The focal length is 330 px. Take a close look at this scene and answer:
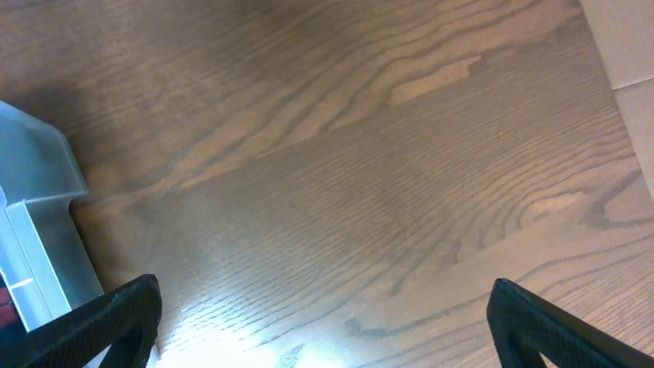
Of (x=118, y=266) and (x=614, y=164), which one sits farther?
(x=614, y=164)

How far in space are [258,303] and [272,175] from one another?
121 mm

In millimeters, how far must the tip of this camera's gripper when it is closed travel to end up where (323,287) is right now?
240

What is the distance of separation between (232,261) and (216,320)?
0.184 feet

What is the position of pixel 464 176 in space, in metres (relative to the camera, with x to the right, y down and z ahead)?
(0.152, -0.007, 0.358)

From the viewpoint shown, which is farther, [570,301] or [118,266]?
[570,301]

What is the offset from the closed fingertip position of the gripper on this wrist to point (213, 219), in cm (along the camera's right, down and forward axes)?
(-10.2, -0.1, 21.1)

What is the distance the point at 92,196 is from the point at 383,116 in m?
0.281

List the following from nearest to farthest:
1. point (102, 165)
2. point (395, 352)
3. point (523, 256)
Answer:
point (102, 165), point (395, 352), point (523, 256)

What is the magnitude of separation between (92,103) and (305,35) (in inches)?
8.00

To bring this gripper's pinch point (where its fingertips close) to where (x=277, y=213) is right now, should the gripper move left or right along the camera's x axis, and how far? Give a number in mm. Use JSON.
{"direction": "left", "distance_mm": 44}

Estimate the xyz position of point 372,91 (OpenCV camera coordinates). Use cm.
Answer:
(5.0, -9.3, 33.9)

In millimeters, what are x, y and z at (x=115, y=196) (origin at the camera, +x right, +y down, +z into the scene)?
(-184, 12, 290)

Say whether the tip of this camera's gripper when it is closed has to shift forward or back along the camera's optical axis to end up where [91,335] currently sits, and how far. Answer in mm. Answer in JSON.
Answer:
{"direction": "back", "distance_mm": 27}

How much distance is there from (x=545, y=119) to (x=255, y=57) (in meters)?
0.330

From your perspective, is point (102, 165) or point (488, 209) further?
point (488, 209)

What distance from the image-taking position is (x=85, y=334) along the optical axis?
0.067 m

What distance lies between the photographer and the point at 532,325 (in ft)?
0.249

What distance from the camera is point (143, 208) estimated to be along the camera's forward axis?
0.295 m

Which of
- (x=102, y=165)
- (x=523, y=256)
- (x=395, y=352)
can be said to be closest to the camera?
(x=102, y=165)

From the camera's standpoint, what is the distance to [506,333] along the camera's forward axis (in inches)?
3.40

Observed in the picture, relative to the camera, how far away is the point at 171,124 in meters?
0.301

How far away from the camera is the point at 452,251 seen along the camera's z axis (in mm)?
353

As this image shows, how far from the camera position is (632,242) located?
402 mm

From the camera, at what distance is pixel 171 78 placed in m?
0.302

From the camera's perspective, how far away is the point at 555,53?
0.385 m

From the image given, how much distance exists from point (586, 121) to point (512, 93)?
4.14 inches
